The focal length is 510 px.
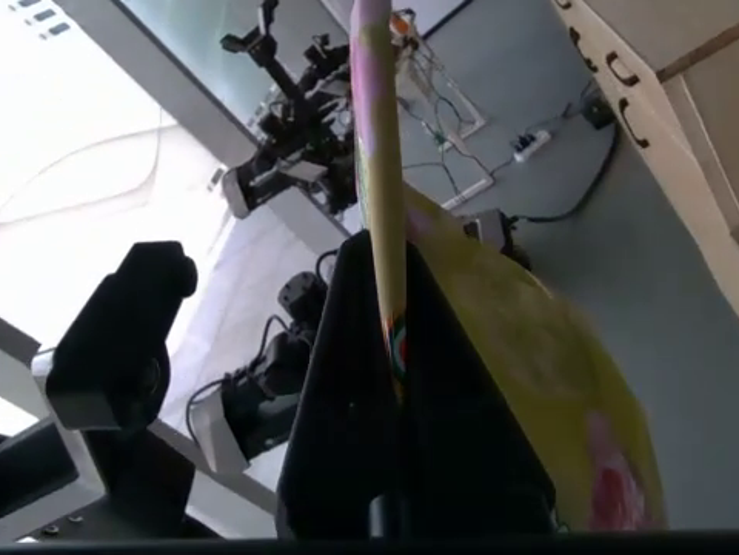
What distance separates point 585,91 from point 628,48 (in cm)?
190.1

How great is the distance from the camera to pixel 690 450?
1185mm

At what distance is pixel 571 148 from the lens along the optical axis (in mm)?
2197

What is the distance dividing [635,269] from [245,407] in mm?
1344

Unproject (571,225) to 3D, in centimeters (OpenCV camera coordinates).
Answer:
(74.6, -19.3, 191.2)

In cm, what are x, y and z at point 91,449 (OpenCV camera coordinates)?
(-12.3, 7.6, 21.0)

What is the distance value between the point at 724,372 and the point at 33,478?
1.41 metres

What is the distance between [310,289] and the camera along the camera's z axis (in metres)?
0.62

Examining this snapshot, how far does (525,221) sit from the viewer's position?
2.12 meters

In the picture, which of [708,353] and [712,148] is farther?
[708,353]

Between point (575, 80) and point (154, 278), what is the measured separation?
2675mm

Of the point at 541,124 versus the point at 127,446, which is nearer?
the point at 127,446

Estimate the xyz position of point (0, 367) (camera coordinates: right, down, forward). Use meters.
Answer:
(-1.083, 0.265, 1.374)

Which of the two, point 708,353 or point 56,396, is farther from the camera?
point 708,353

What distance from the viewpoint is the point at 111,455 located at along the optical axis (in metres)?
0.23

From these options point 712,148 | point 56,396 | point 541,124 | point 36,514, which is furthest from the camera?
point 541,124

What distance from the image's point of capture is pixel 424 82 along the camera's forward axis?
2.81m

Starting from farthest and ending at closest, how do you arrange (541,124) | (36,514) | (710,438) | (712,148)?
(541,124) → (710,438) → (712,148) → (36,514)

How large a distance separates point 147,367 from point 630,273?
1647 millimetres

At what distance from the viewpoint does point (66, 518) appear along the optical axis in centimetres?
24.0

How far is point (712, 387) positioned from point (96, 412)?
140.4 centimetres

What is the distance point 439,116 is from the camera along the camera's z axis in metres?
2.87

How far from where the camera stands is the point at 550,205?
206.9 centimetres
